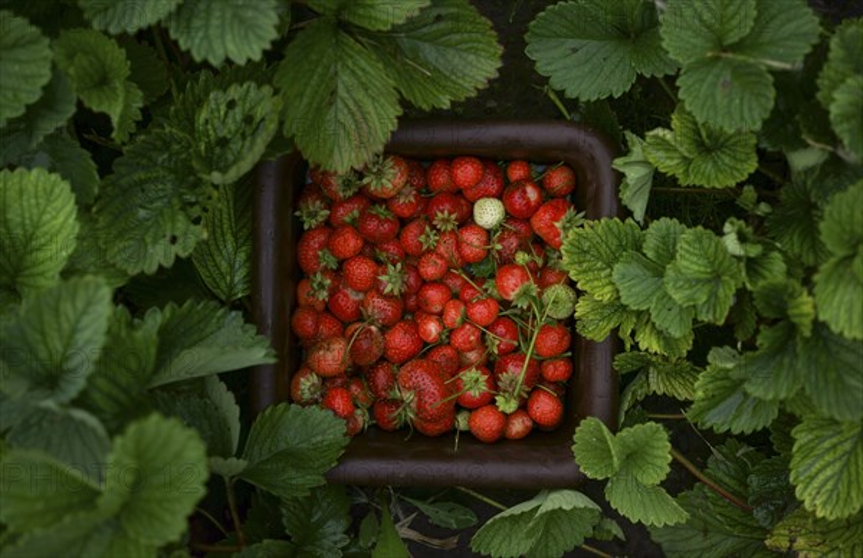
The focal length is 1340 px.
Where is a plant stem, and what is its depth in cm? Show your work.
Pixel: (709, 482)
Edge pixels: (672, 452), (751, 511)
Apparent size = sqrt((751 - 672)**2 + (511 - 452)**2) = 99 px
True size ~ 6.9 cm
Distance from the camera = focal length * true size / apparent size = 1340 * 6.9 / 99 = 93.4 cm
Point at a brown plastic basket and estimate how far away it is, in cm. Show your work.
Pixel: (420, 449)
Edge pixels: (420, 124), (458, 483)
Apparent size = sqrt((458 - 420)**2 + (483 - 124)**2) = 361 px
True size ~ 24.1 cm
Distance from the camera = focal length * true size / apparent size = 1340 * 24.1 / 361 = 89.5 cm
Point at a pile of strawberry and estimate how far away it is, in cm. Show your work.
Pixel: (435, 296)
Edge pixels: (302, 193), (561, 394)
Apparent size = sqrt((561 - 302)**2 + (394 - 193)**2) = 328 px
True size ~ 22.8 cm
Distance from the camera = focal length * true size / apparent size = 1340 * 22.8 / 328 = 93.1 cm
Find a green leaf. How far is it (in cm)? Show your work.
Pixel: (335, 98)
Edge pixels: (309, 25), (358, 166)
Apparent size = sqrt((358 - 309)**2 + (166 - 25)**2) = 149 px
True size ~ 9.4 cm
Distance from the camera = focal length * true size / apparent size = 1340 * 9.4 / 149 = 84.5 cm
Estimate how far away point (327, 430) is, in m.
0.877
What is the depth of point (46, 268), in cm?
81.6
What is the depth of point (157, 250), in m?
0.854
